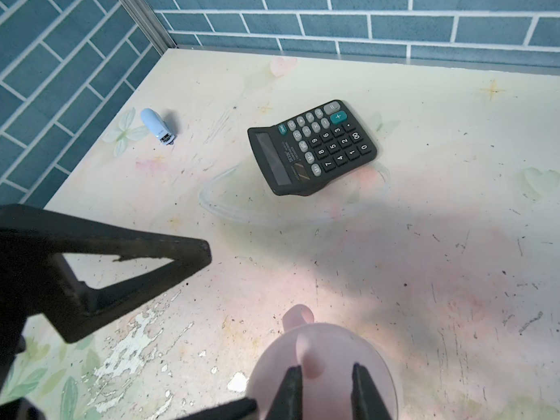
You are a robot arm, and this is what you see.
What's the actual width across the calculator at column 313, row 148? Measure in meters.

About 0.147m

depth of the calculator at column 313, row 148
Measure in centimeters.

About 36.5cm

